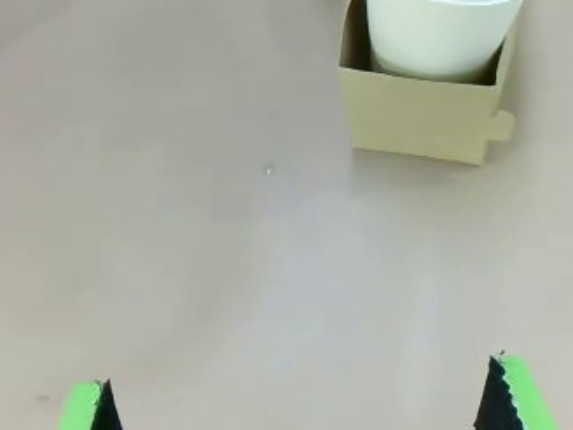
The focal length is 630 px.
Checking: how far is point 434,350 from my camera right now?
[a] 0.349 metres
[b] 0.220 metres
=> [a]
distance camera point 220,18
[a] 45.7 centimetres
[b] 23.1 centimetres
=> [a]
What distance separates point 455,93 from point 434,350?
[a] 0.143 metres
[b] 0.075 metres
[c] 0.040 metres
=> [a]
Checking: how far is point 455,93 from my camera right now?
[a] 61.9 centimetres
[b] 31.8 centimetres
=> [b]
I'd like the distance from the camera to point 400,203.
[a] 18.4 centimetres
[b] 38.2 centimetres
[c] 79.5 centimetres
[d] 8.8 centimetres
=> [b]
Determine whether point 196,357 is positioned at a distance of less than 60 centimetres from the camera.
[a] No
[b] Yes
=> [b]
